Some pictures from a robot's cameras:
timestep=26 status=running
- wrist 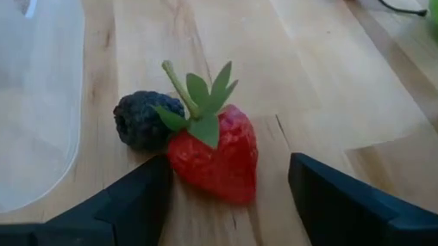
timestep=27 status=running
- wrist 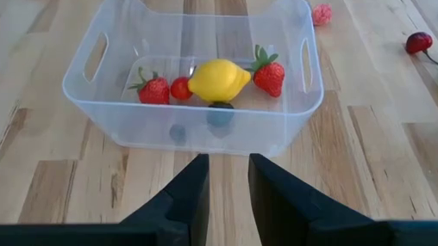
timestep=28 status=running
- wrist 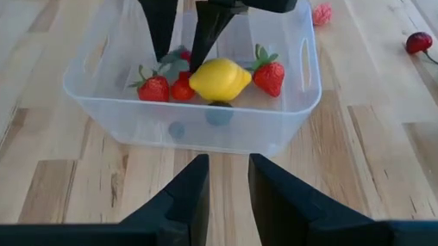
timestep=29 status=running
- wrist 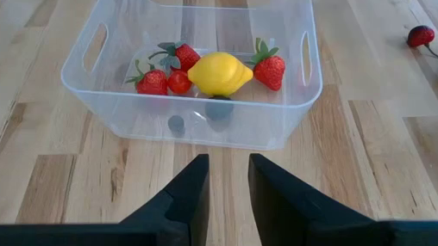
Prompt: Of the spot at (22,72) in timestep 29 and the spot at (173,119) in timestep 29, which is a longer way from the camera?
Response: the spot at (22,72) in timestep 29

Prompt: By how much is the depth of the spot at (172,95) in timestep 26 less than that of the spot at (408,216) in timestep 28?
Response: 4.3 in

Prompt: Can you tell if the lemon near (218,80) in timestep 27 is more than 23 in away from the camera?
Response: no

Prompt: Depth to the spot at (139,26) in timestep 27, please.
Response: 13.4 in

